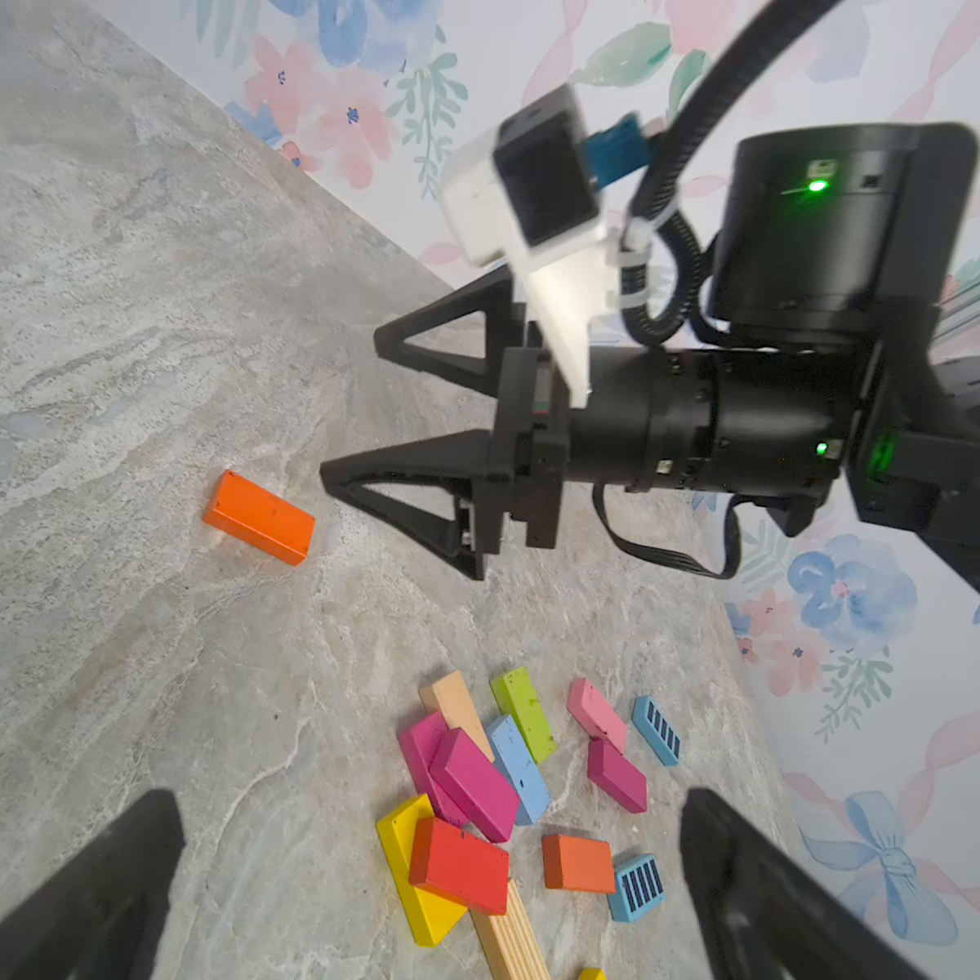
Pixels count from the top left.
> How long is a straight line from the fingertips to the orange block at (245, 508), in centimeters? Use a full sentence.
The orange block at (245, 508) is located 24.7 centimeters from the end effector's fingertips.
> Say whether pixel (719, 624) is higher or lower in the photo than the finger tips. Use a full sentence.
In the photo, pixel (719, 624) appears higher than the finger tips.
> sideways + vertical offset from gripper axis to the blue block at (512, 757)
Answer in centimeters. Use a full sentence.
To line the gripper up with the blue block at (512, 757) in its own frame, it should move 5.5 centimeters to the right and 22.9 centimeters down.
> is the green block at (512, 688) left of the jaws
No
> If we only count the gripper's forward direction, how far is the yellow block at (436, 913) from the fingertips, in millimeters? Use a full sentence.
The yellow block at (436, 913) lies ahead of the gripper tips, along the gripper axis, by 103 millimeters.
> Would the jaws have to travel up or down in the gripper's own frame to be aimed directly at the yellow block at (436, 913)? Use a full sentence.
For pointing at the yellow block at (436, 913), the required vertical shift in the gripper frame is down.
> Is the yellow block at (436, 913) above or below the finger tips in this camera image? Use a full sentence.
In the camera image, the yellow block at (436, 913) is below the finger tips.
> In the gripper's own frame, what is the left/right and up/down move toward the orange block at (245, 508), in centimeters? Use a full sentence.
To line the gripper up with the orange block at (245, 508) in its own frame, it should move 10.7 centimeters to the left and 5.8 centimeters down.
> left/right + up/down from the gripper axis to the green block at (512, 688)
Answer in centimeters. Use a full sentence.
To line the gripper up with the green block at (512, 688) in its own frame, it should move 5.9 centimeters to the right and 21.0 centimeters down.
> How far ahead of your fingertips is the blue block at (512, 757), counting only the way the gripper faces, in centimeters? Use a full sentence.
Only counting the approach direction, the blue block at (512, 757) is forward of the fingertip plane by 19.8 centimeters.
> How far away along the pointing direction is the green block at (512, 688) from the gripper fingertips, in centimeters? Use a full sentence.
Measured along the approach axis, the fingertips are short of the green block at (512, 688) by 23.9 centimeters.
